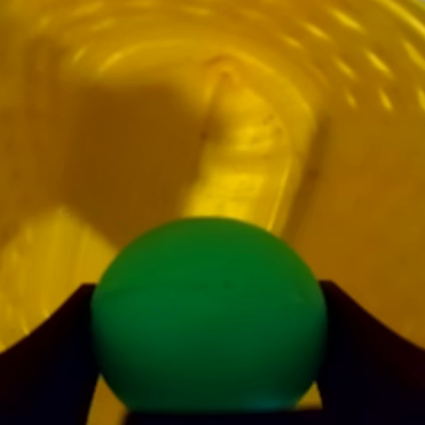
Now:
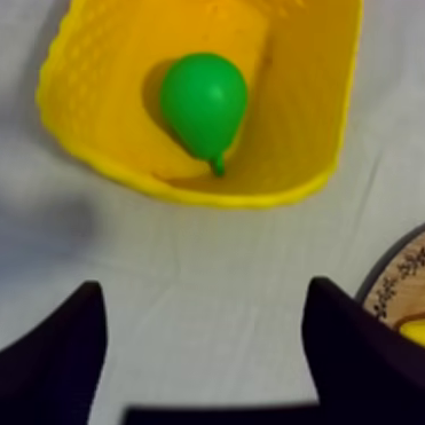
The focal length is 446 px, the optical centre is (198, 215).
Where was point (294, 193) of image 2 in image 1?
out of view
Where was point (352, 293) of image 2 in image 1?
out of view
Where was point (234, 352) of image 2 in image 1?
out of view
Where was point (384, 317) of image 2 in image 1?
out of view
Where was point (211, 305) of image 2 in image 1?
out of view
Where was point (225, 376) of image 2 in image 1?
out of view
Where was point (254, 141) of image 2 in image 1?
hidden
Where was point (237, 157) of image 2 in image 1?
hidden
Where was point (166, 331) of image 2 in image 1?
out of view
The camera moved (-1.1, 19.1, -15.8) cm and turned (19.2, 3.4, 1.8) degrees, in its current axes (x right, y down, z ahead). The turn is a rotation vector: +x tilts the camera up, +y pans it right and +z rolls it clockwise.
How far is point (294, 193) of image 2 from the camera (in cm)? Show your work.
In image 1: out of view, so can't triangulate
Estimated depth ≈ 25.8 cm
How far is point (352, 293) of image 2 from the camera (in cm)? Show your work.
In image 1: out of view, so can't triangulate
Estimated depth ≈ 39.0 cm
